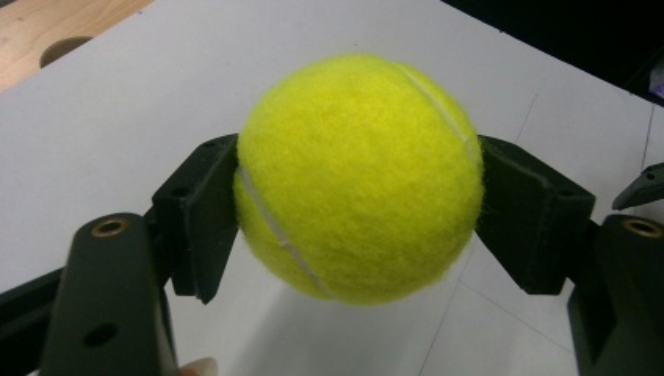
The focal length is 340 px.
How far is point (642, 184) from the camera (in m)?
0.163
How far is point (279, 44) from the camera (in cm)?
27.2
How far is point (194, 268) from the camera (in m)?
0.080
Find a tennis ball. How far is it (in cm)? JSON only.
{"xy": [357, 182], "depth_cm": 8.2}
